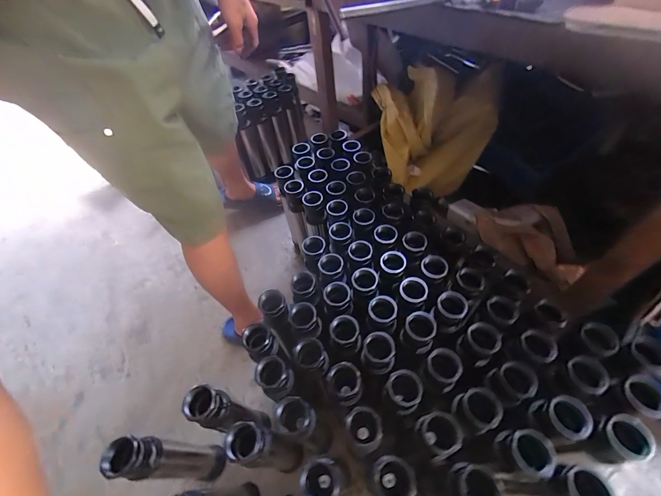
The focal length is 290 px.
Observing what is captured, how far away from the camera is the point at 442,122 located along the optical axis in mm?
1046

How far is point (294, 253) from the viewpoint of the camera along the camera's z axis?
112.7cm

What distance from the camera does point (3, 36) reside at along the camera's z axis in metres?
0.333

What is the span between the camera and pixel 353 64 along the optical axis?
1.274m

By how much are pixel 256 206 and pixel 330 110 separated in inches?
18.50

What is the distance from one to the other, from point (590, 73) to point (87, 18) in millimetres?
1407

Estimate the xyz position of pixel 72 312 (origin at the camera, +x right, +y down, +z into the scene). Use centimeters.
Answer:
(-88.9, 22.3, 100.7)

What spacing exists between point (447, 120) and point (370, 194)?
1.674 feet

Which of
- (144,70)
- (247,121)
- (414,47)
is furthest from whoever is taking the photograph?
(414,47)

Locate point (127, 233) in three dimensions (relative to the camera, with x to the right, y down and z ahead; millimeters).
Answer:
(-906, -65, 1304)

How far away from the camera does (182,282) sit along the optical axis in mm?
1101

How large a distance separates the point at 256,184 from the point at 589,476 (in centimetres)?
118.4

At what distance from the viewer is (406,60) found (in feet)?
4.674

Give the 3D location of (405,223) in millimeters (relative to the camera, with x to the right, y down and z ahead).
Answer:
(187, -61, 727)

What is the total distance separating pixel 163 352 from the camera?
950 mm

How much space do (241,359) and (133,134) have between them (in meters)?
0.684

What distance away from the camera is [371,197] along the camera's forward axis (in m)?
0.767

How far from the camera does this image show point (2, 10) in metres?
0.327

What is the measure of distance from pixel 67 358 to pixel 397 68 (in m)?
1.743

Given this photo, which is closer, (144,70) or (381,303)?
(144,70)

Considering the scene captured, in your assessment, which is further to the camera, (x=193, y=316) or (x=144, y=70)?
(x=193, y=316)

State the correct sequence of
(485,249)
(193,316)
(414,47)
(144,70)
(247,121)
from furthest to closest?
(414,47)
(247,121)
(193,316)
(485,249)
(144,70)

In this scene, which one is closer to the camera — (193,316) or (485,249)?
(485,249)
